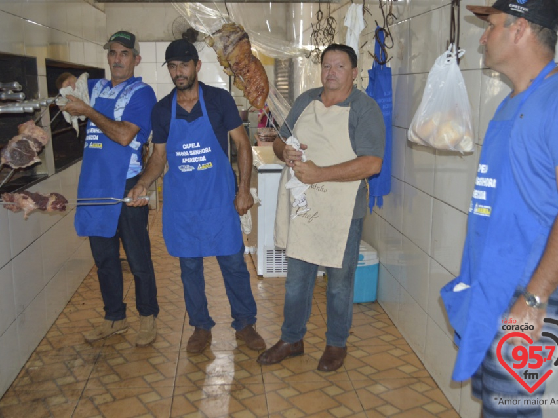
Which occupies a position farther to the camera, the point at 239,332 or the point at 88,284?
the point at 88,284

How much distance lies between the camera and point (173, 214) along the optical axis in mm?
3173

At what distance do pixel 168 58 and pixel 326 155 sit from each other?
101 cm

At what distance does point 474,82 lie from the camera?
247 centimetres

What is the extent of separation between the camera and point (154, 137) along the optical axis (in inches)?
124

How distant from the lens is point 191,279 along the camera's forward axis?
10.7 ft

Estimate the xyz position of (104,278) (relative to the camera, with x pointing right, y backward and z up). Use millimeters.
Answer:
(-1104, -3434, -442)

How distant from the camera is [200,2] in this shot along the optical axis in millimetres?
4253

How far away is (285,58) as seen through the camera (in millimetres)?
5328

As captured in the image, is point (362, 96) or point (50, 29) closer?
point (362, 96)

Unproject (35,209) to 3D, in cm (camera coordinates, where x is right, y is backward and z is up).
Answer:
(-122, -272, 0)

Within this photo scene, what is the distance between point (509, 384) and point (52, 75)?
4.34 m

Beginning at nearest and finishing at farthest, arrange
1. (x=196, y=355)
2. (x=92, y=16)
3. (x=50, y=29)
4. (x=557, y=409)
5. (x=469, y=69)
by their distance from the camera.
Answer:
(x=557, y=409)
(x=469, y=69)
(x=196, y=355)
(x=50, y=29)
(x=92, y=16)

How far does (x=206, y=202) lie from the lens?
3128 mm

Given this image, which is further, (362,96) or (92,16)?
(92,16)

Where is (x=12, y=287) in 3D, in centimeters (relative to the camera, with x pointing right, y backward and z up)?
(-146, -298, -43)

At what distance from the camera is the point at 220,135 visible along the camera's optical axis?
3119 mm

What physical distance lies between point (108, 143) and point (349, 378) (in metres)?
1.93

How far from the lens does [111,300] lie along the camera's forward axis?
11.4 feet

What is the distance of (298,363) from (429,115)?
63.5 inches

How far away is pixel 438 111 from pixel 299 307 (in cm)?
135

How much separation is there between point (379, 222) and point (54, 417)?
2527mm

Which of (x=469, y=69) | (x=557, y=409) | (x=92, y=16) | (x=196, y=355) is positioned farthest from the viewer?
(x=92, y=16)
